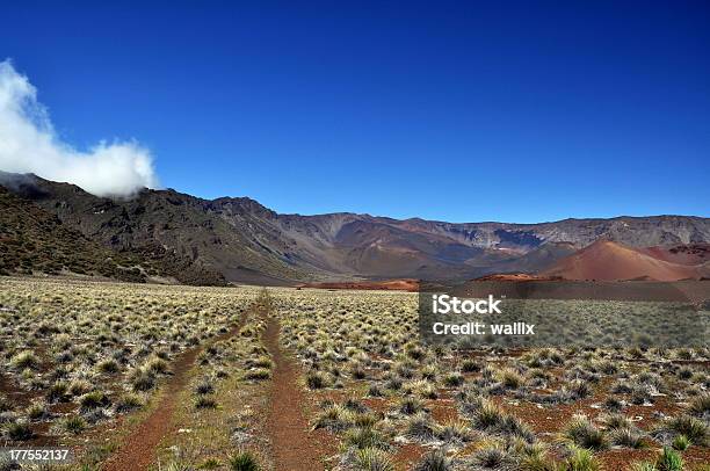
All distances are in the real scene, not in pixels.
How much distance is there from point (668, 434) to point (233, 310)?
115ft

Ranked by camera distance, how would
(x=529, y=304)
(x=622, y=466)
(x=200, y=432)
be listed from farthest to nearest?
(x=529, y=304) > (x=200, y=432) > (x=622, y=466)

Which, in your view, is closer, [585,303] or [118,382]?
[118,382]

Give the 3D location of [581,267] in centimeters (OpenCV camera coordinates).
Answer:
(2071, 291, 4338)

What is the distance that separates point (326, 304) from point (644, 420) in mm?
40056

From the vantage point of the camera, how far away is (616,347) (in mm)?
21906

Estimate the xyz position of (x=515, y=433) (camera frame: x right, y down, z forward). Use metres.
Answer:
(3.17, 3.90, 9.37)

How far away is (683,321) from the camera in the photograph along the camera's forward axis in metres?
29.4

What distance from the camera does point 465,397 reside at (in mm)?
12664

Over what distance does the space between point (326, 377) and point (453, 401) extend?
4119 millimetres

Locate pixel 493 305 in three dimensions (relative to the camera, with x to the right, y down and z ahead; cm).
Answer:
(1126, 570, 3859)

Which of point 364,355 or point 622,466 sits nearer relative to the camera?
point 622,466

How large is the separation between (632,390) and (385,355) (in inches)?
386

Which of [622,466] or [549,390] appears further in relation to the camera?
[549,390]

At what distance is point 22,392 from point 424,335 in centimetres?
1867

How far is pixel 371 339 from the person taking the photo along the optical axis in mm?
23906

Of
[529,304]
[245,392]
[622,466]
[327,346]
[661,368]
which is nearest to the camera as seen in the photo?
[622,466]

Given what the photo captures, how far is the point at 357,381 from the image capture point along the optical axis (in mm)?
15578

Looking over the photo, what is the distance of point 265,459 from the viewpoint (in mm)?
8539

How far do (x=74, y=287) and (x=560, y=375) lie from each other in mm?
55550

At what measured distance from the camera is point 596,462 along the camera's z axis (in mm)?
7301

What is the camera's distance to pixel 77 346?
17.8 meters

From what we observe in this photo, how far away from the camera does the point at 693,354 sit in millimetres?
19672
